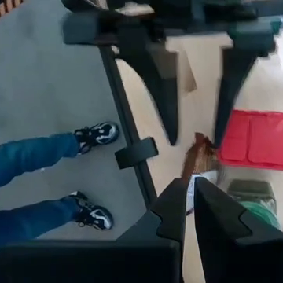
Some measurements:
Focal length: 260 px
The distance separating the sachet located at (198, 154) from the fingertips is 3.7 in.
